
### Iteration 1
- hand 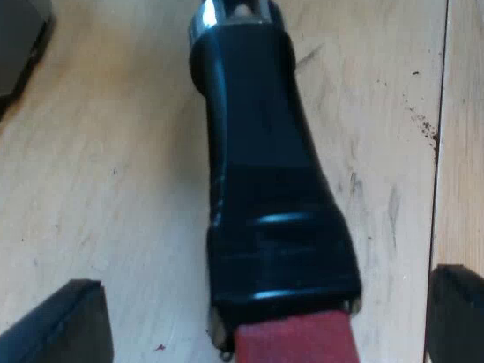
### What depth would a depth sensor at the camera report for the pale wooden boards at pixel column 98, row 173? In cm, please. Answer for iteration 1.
approx. 30.2 cm

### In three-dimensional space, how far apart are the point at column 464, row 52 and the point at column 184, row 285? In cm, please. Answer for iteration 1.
approx. 22.3 cm


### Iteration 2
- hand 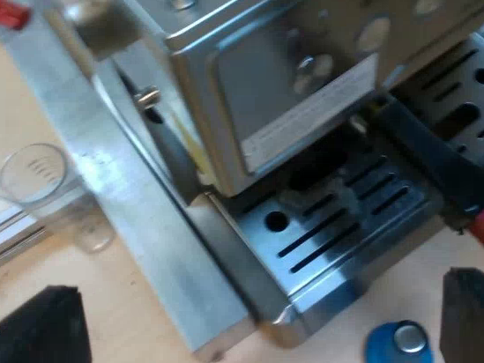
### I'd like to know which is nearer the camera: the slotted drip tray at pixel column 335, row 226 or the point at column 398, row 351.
the point at column 398, row 351

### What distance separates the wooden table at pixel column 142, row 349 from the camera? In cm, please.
approx. 43.9 cm

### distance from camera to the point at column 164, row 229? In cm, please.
approx. 43.2 cm

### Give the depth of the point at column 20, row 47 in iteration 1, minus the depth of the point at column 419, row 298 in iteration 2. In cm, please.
-11.3 cm

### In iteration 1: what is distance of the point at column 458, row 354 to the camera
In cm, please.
approx. 10.3 cm

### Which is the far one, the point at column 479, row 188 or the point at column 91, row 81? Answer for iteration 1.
the point at column 91, row 81

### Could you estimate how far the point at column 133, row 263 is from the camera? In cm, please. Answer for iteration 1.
approx. 27.6 cm

